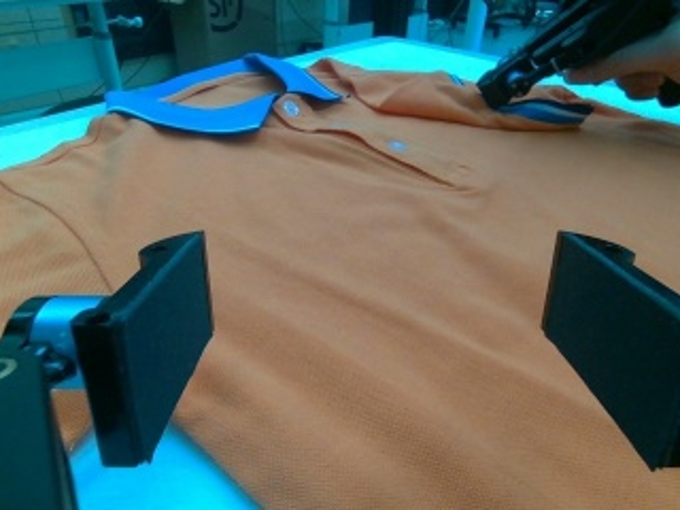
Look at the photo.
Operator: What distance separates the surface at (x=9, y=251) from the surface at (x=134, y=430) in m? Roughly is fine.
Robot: 0.19
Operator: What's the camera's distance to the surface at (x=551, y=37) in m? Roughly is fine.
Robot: 0.33
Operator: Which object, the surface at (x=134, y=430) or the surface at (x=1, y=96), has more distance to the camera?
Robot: surface at (x=1, y=96)
